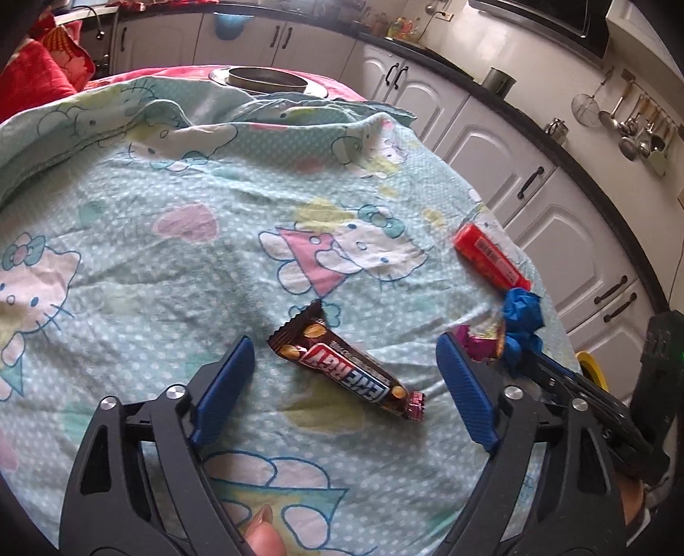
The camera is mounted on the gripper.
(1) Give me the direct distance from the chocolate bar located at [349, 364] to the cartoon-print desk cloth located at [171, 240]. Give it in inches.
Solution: 4.5 inches
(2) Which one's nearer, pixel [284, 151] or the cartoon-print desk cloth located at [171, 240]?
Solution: The cartoon-print desk cloth located at [171, 240]
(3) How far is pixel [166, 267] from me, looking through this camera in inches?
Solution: 4.5 inches
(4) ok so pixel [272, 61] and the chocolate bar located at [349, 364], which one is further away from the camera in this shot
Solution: Pixel [272, 61]
